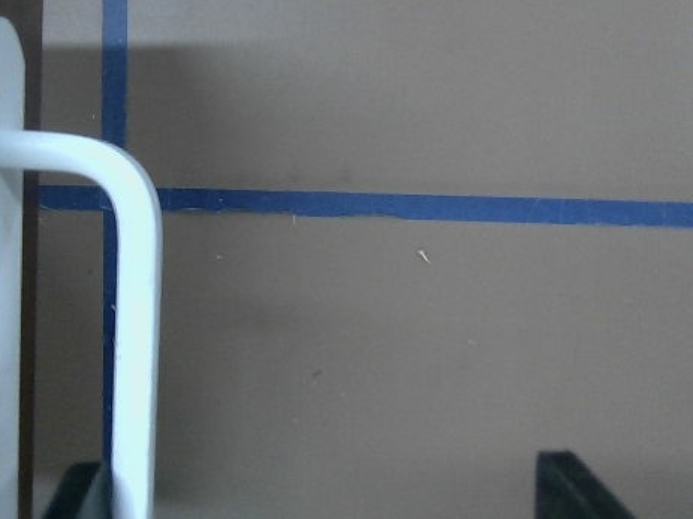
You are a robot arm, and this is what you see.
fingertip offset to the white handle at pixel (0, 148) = left 0.061 meters, up 0.074 meters, back 0.025 meters
